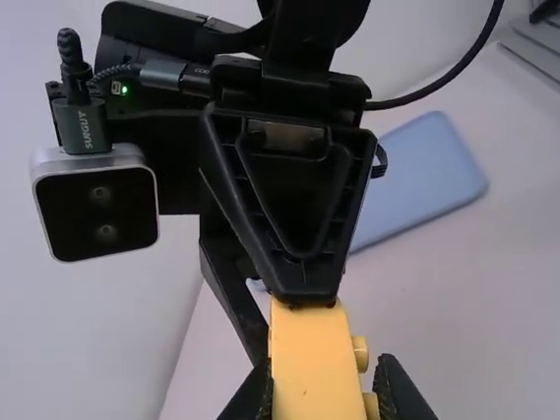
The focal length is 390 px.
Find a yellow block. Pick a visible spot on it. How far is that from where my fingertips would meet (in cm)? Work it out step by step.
Where the fingertips would meet: at (318, 379), depth ≈ 9.5 cm
Yellow block: at (313, 384), depth ≈ 8.1 cm
Forward = object depth - fingertip depth = 8.1 - 9.5 = -1.4 cm
Right of the fingertips ≈ -0.1 cm
Down from the fingertips ≈ -0.4 cm
Total distance = sqrt(forward^2 + right^2 + down^2) = sqrt((-1.4)^2 + (-0.1)^2 + (-0.4)^2) = 1.5 cm
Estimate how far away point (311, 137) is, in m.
0.141
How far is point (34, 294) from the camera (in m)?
0.475
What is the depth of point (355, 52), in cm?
78.4
